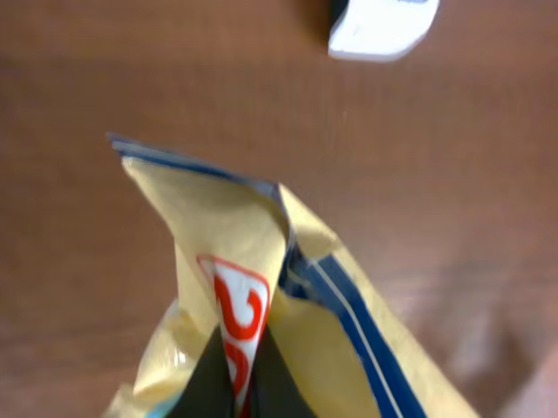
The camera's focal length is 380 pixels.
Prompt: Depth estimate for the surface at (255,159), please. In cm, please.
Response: Approx. 38.2 centimetres

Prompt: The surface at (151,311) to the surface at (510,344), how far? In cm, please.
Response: Approx. 42.8 centimetres

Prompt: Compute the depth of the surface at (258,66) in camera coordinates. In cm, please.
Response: Approx. 38.4 centimetres

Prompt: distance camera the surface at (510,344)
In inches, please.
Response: Approx. 18.9 inches

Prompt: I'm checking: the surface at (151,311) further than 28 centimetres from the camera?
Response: Yes

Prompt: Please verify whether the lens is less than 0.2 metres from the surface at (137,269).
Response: No

